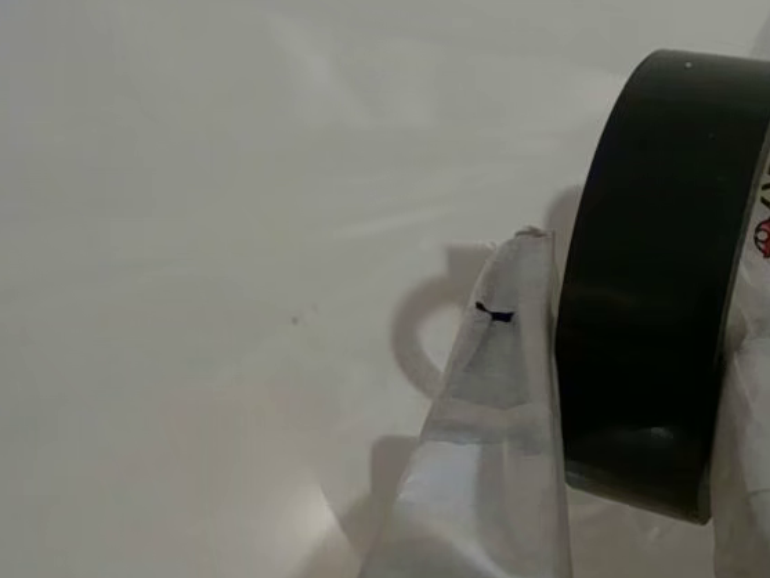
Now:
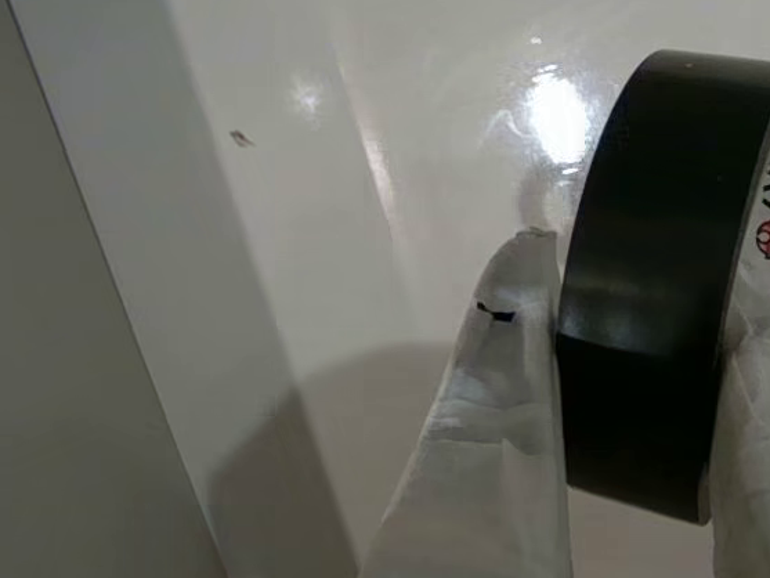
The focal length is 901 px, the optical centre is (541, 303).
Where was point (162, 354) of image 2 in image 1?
out of view
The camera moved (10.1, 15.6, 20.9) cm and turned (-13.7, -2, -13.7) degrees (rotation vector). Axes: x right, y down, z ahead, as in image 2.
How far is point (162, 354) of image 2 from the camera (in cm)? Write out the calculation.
Same point in image 1: out of view, so can't triangulate
Depth ≈ 30.4 cm
